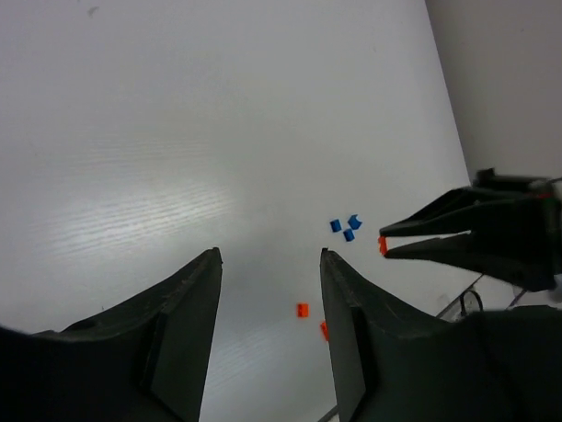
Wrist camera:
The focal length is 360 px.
Query: Does the spot at pixel (213,321) or the spot at pixel (247,147) sit farther from the camera?
Result: the spot at pixel (247,147)
Query: Less than 50 cm between the lens and the spot at pixel (53,86)? Yes or no?
Result: yes
Query: What depth does the camera see the spot at pixel (61,329) at?
Result: 27.0 cm
